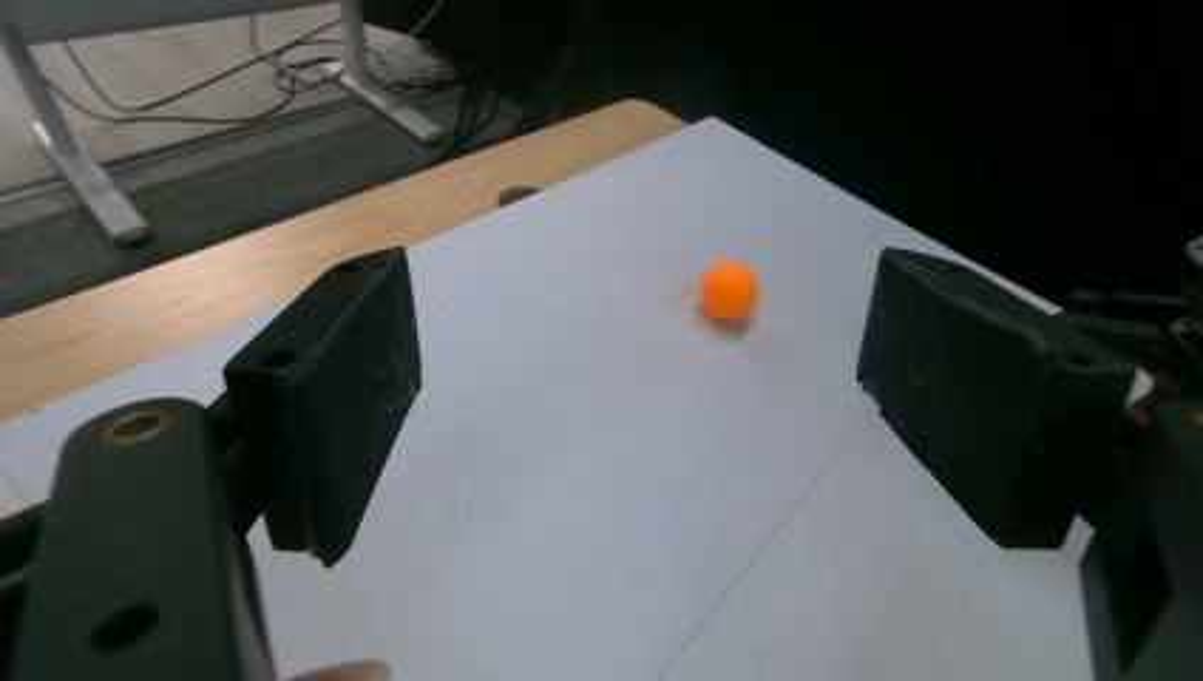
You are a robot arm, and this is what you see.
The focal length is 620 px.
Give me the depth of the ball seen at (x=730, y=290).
Roughly 16.1 inches.
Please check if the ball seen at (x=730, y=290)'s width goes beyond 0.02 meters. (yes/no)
Yes.
